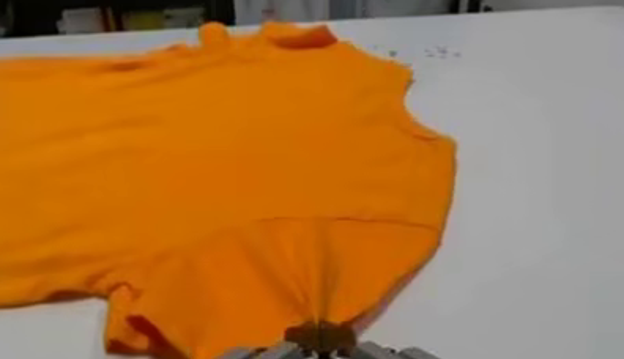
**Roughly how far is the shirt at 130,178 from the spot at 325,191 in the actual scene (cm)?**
They're about 14.4 centimeters apart.

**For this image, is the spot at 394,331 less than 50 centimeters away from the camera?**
Yes.

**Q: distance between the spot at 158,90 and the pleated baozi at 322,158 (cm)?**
I can't see the pleated baozi here.

